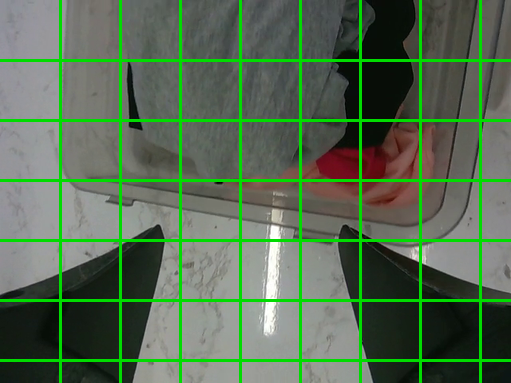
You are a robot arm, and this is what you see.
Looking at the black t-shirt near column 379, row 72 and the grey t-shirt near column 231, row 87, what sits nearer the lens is the grey t-shirt.
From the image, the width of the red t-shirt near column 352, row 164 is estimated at three centimetres.
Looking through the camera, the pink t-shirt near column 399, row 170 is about twenty-seven centimetres away.
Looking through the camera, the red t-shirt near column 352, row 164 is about twenty-seven centimetres away.
